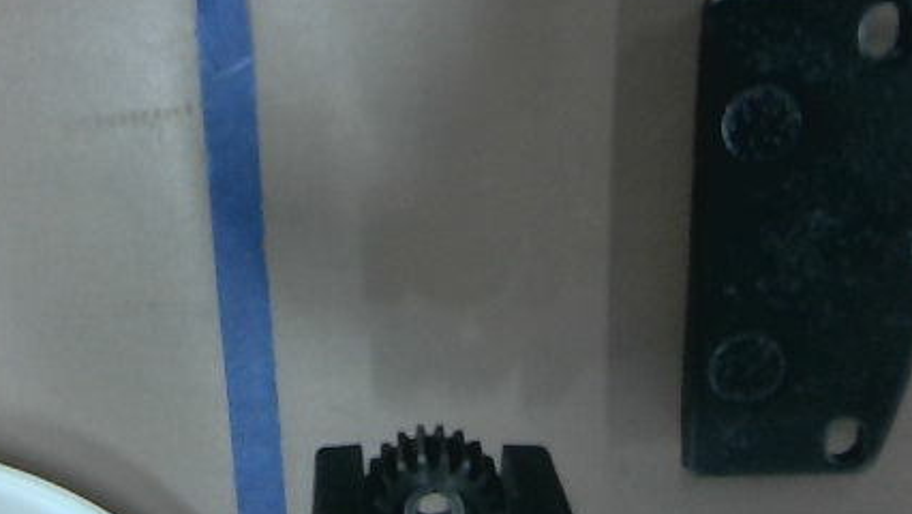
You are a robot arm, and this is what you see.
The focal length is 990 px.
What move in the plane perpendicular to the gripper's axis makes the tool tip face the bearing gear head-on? 0.1 centimetres to the right, 0.3 centimetres up
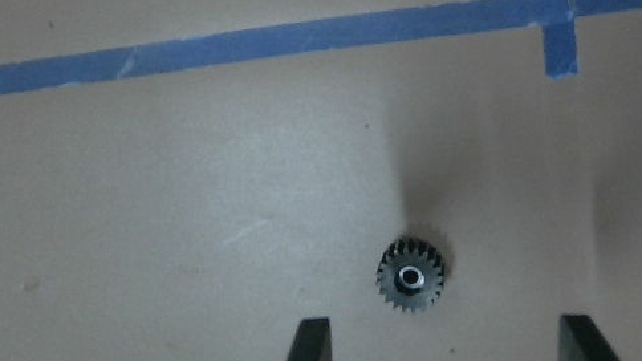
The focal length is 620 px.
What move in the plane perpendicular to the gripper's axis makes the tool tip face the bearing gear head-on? 0.7 centimetres to the left, 0.8 centimetres up
